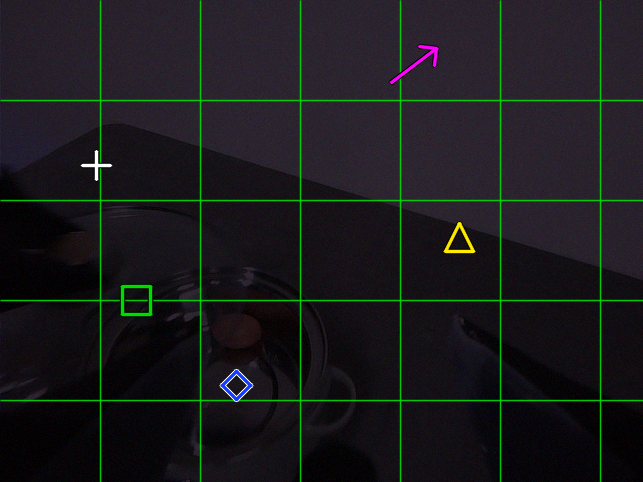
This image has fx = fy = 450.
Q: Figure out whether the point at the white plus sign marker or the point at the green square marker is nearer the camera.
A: The point at the green square marker
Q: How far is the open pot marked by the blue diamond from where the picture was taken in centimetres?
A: Approximately 53.3 centimetres
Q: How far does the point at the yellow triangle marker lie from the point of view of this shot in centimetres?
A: Approximately 81.8 centimetres
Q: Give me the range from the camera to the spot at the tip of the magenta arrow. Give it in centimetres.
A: Approximately 68.3 centimetres
